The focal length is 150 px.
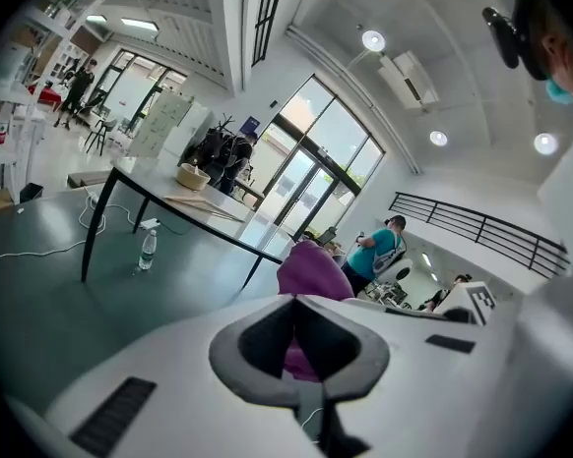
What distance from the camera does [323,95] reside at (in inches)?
134.20

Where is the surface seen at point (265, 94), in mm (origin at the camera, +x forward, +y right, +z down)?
(2878, -544, -3304)

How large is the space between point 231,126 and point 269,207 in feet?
7.67

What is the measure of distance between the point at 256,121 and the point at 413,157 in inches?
206.71

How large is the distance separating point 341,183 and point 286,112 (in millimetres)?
2654

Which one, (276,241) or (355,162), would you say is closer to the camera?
(276,241)

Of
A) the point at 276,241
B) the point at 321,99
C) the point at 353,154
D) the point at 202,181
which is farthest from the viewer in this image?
the point at 353,154

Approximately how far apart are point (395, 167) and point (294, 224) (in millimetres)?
4266

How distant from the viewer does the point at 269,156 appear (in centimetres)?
374.2

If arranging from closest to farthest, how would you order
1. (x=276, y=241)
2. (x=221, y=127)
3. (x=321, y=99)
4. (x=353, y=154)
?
(x=276, y=241)
(x=221, y=127)
(x=321, y=99)
(x=353, y=154)

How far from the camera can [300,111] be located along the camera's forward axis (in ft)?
11.30

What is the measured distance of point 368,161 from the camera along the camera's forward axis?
4.47 m

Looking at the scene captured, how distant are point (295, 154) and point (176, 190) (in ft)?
12.71

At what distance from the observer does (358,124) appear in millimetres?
3954

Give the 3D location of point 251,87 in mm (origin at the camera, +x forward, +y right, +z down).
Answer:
(2726, -876, -3423)

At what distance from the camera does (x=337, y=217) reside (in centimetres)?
481.5

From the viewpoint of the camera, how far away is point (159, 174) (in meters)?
0.61

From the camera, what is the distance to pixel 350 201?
4762 millimetres

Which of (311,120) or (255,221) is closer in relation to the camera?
(255,221)

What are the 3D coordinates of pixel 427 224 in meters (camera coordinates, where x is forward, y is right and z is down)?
(3.423, 4.195, -0.092)

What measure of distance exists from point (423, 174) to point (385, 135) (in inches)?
82.45

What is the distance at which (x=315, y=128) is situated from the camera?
3708 mm

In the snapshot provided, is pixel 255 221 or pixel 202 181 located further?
pixel 255 221
